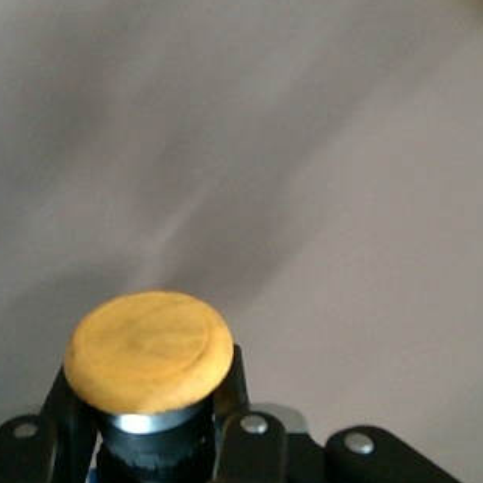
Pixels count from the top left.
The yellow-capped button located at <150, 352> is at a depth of 13 centimetres.
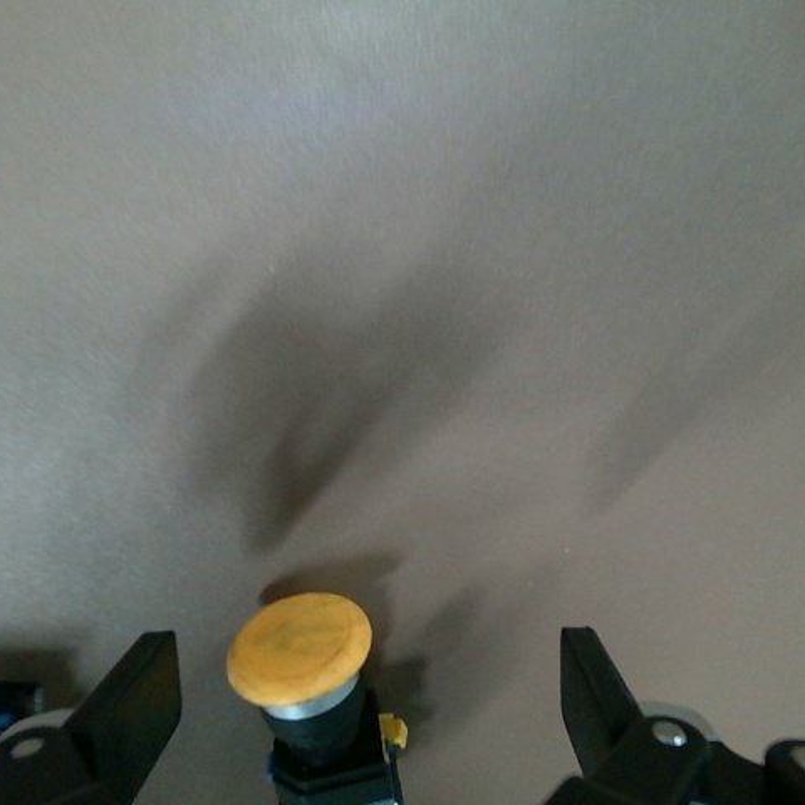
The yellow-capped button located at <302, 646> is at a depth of 17 centimetres.
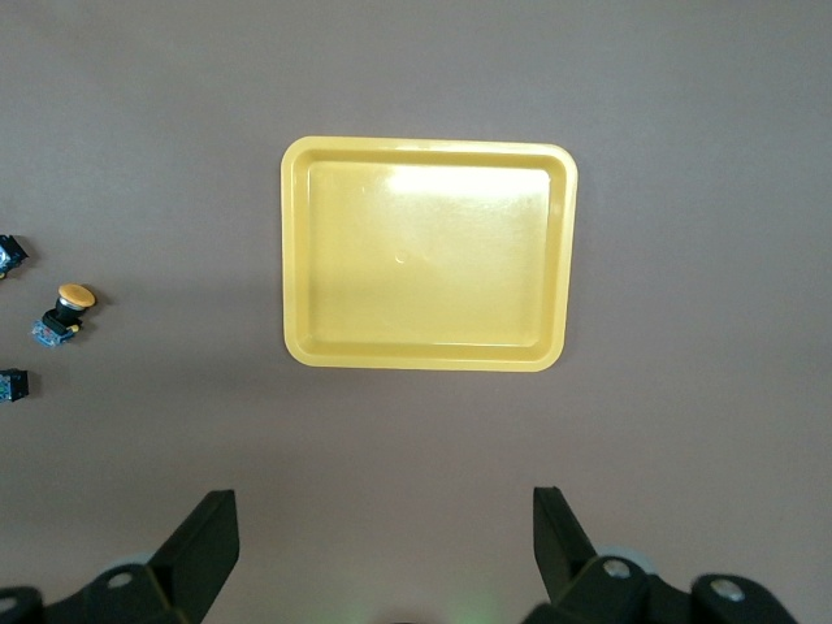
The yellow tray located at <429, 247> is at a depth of 60 centimetres.
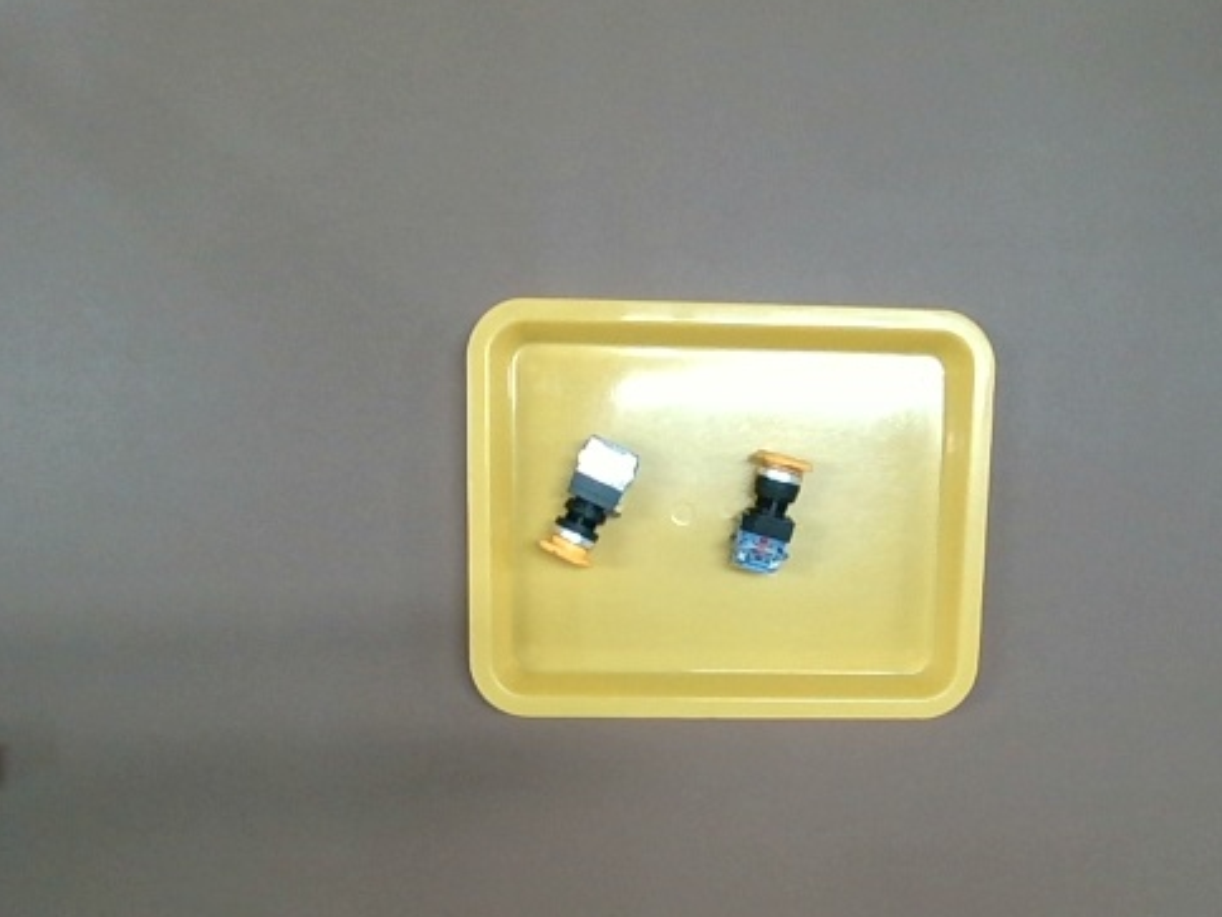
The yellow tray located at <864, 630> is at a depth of 67 centimetres.
